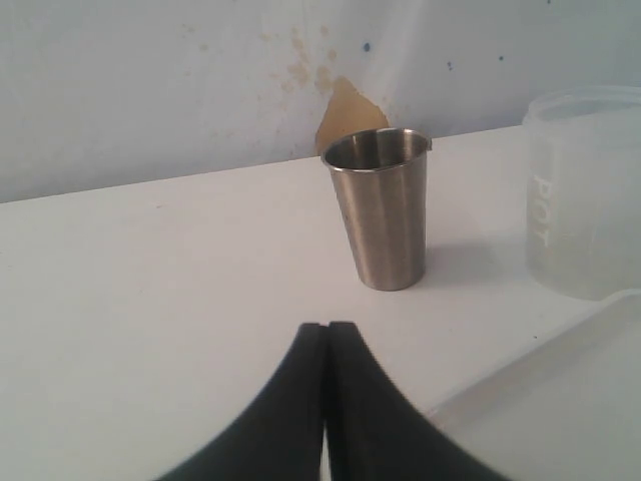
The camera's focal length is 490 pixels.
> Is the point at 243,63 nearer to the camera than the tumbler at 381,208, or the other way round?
The nearer one is the tumbler at 381,208.
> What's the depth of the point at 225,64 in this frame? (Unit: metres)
The point at 225,64 sits about 0.729 metres away.
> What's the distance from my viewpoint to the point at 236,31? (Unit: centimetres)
I'd say 70.6 centimetres.
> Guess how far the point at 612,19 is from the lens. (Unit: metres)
Maybe 0.682 metres.
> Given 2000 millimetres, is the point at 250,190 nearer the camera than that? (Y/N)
Y
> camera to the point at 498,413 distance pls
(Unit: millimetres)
The camera is 320 millimetres from the point at 498,413.
